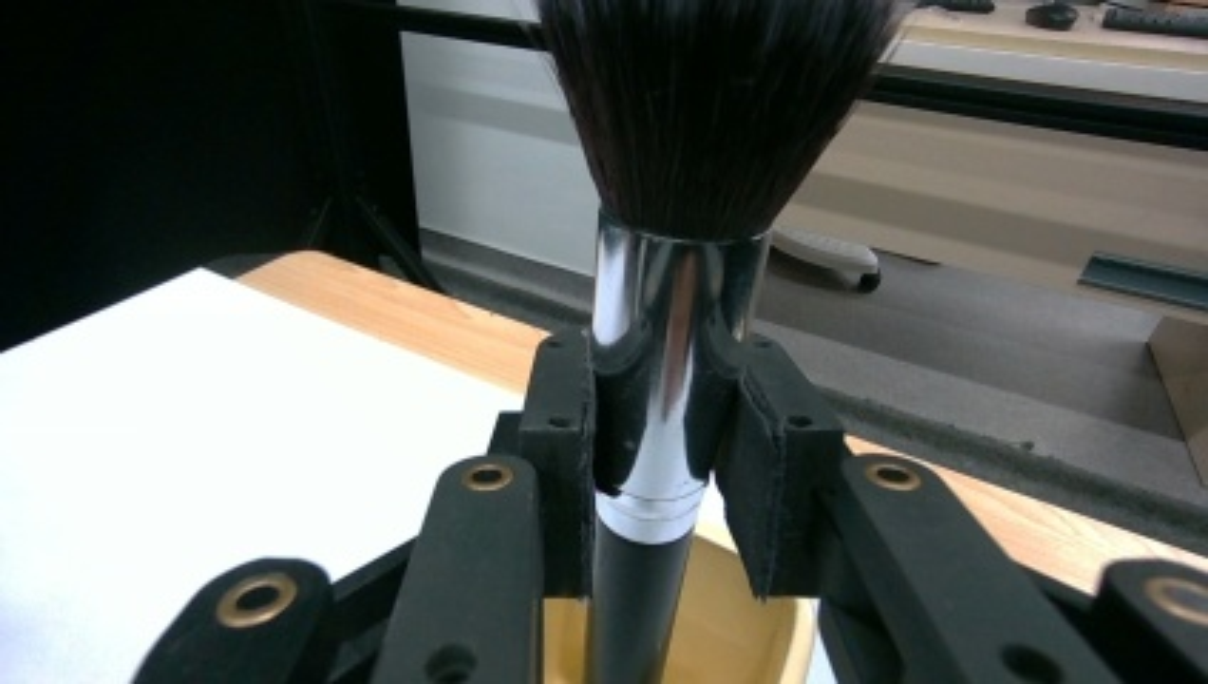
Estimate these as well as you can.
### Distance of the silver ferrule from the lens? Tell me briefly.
Close to 3.0 in.

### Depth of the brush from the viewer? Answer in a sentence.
It's 2.3 in away.

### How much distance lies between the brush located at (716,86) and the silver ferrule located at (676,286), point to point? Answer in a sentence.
It comes to 1.0 in.

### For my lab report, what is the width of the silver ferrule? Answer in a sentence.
I'd estimate 0.8 in.

